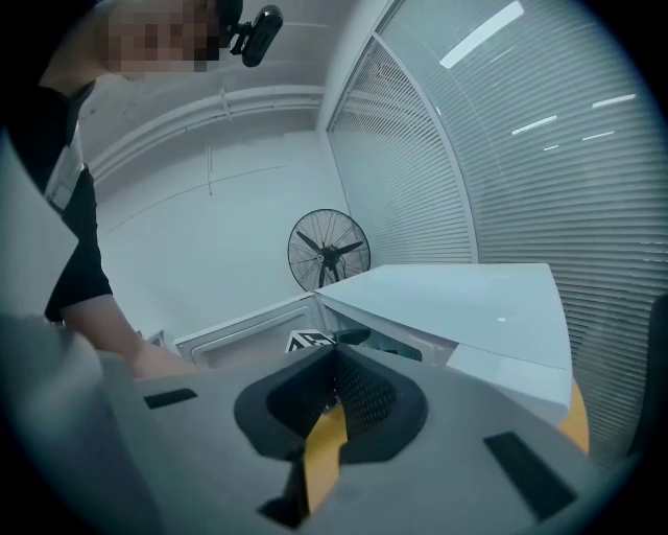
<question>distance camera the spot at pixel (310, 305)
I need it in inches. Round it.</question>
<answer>15 in.</answer>
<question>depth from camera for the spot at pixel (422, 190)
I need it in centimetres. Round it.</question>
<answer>70 cm.</answer>
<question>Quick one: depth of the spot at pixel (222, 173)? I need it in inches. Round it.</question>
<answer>52 in.</answer>
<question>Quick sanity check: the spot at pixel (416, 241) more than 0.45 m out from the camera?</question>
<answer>Yes.</answer>
